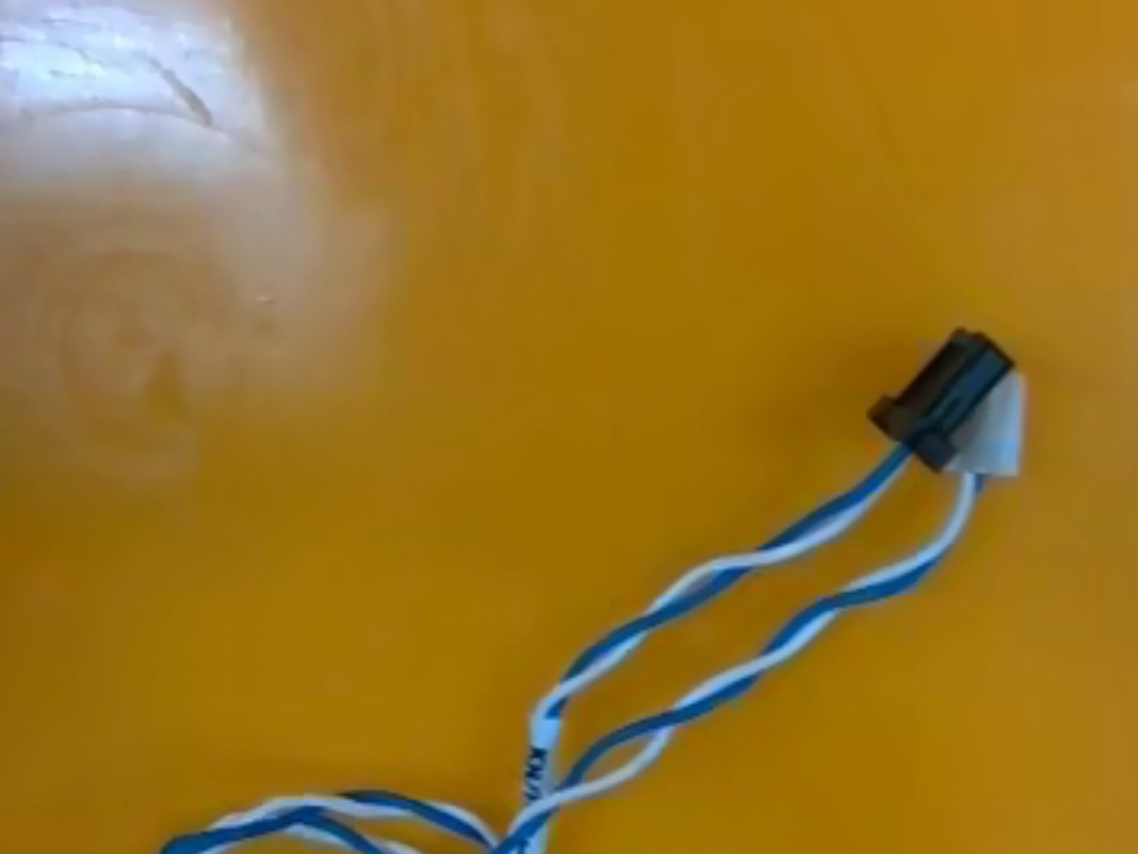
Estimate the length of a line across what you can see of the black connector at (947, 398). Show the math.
Physical size ≈ 1.0 cm
Edges: (905, 442), (997, 349)
Apparent size = √((997 − 905)² + (442 − 349)²) = 131 px
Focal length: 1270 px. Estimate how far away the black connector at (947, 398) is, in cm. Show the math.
Distance from the camera = focal length × physical size ÷ apparent size = 1270 × 1.0 ÷ 131 = 9.7 cm
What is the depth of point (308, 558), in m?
0.11
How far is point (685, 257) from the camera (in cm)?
10.4
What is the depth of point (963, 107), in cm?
10.1
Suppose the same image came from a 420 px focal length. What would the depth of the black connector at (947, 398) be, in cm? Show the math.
Distance from the camera = focal length × physical size ÷ apparent size = 420 × 1.0 ÷ 131 = 3.2 cm
